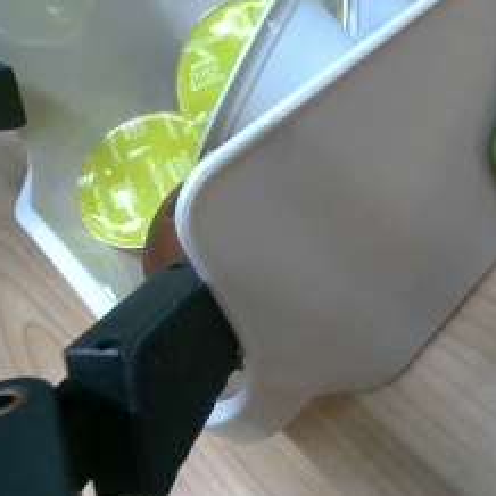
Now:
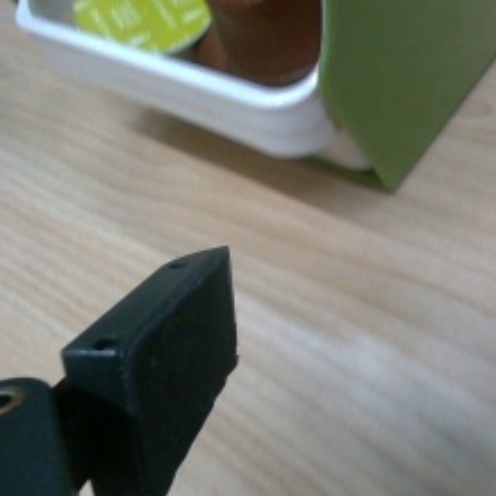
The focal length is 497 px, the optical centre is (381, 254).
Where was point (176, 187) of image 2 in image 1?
hidden
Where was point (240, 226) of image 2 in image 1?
hidden
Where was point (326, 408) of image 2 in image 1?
[467, 444]
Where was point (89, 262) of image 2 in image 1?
hidden
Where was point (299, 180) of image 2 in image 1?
hidden
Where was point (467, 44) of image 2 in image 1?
out of view
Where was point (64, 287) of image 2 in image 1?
hidden
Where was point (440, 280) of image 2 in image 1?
out of view
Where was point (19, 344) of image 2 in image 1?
hidden
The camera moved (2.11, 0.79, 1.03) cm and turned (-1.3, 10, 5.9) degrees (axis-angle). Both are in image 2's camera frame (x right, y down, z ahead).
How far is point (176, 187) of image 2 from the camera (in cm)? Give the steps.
Same point in image 1: hidden, so can't triangulate
Estimated depth ~ 20.4 cm
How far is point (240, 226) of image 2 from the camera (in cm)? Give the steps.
Same point in image 1: hidden, so can't triangulate
Estimated depth ~ 18.9 cm
